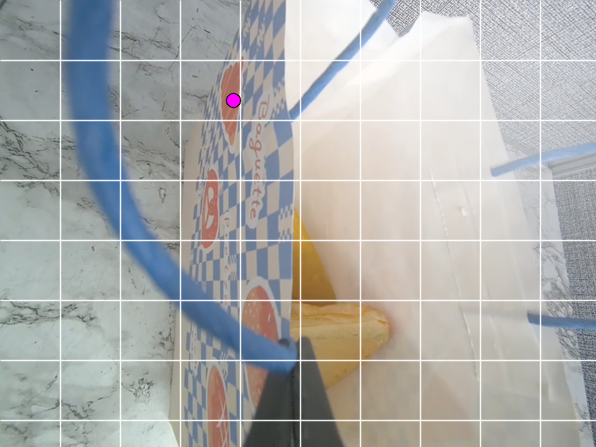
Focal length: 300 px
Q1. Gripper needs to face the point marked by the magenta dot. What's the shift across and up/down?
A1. Left by 24 millimeters, up by 55 millimeters

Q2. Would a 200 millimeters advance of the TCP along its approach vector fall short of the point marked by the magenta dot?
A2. Nope

